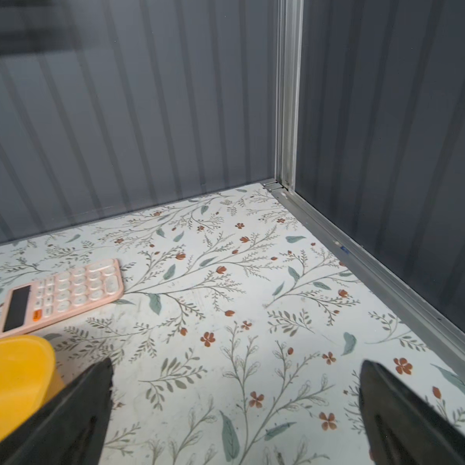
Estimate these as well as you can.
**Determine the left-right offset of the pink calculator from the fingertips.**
Just about 10.2 inches to the left.

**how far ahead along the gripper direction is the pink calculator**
7.9 inches from the fingertips.

